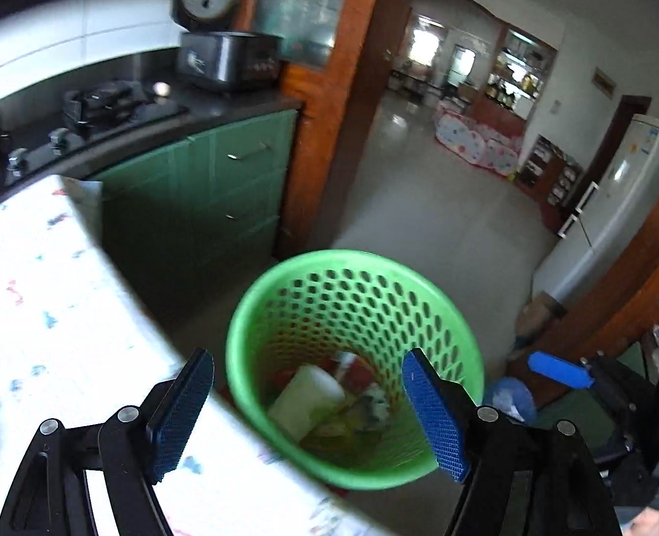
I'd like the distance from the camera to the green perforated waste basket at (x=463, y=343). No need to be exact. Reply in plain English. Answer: The depth is 13 inches.
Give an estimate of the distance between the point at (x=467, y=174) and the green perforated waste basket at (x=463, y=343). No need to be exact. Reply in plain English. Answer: It comes to 125 inches.
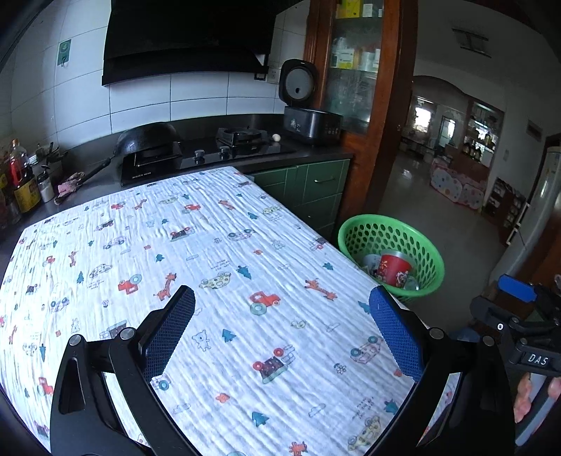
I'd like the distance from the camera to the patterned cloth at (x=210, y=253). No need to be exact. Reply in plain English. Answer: The depth is 14 inches.
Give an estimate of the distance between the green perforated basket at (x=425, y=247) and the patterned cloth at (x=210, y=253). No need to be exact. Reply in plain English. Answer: It comes to 20 inches.
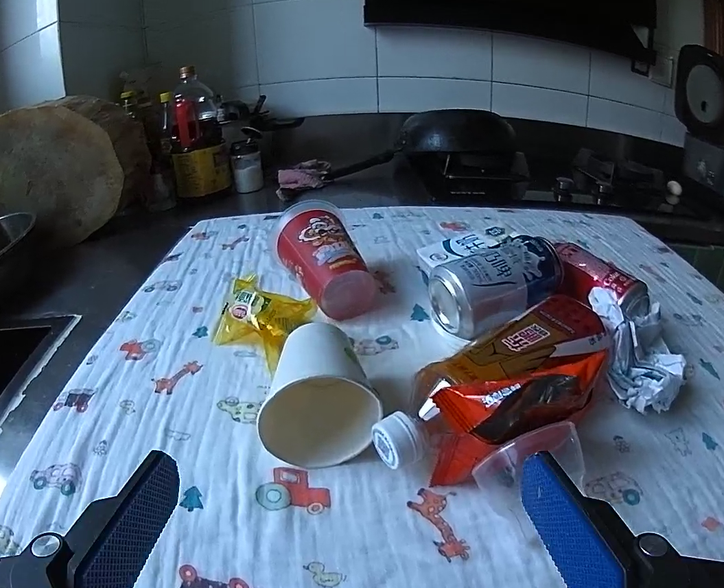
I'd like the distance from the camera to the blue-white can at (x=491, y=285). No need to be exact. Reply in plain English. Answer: The depth is 13 inches.
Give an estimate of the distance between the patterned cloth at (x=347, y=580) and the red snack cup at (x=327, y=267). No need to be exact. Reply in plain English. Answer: It comes to 10 inches.
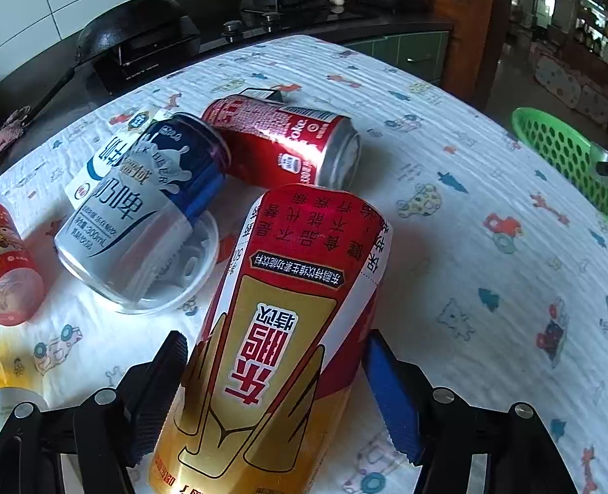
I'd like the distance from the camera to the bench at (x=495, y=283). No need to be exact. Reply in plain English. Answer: The depth is 7 inches.
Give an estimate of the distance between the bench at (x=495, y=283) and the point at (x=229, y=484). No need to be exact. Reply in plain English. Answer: It comes to 8 inches.
